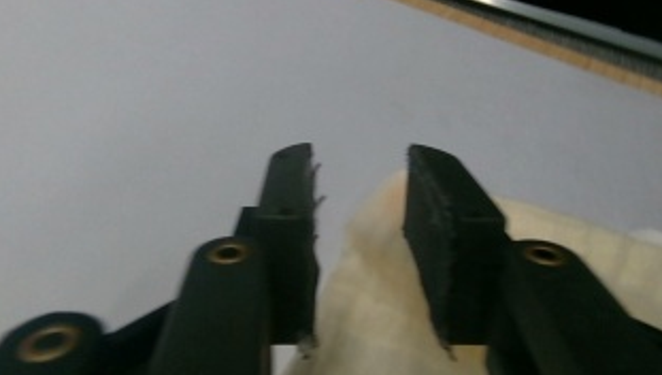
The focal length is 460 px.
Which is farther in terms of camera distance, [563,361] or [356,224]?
[356,224]

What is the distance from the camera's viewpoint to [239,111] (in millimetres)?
192

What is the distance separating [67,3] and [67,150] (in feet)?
0.318

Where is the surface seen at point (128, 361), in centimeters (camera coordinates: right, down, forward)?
(-3.0, 2.6, 6.7)

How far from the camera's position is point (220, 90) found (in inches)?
7.80

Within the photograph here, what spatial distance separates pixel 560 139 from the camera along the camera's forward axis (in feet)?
0.628

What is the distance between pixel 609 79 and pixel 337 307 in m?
0.171

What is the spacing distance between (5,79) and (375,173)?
16.4cm

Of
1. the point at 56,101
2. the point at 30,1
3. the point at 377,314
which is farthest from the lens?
the point at 30,1

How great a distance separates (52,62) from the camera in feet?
0.668

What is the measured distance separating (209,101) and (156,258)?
0.073 metres

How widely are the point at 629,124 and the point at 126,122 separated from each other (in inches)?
8.32

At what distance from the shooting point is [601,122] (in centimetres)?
19.8

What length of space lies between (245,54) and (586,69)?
0.527 ft

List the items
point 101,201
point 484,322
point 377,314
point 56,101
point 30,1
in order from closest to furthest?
1. point 484,322
2. point 377,314
3. point 101,201
4. point 56,101
5. point 30,1

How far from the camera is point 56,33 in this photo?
0.215 meters

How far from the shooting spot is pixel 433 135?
0.189m

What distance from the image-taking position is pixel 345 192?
0.171 meters

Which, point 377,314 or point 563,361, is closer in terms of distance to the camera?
point 563,361

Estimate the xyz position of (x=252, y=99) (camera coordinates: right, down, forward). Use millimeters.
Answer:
(-33, -37, 196)

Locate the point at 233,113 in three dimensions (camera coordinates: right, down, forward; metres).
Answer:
(-0.040, -0.030, 0.191)

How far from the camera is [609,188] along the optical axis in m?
0.178

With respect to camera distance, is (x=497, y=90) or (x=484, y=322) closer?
(x=484, y=322)
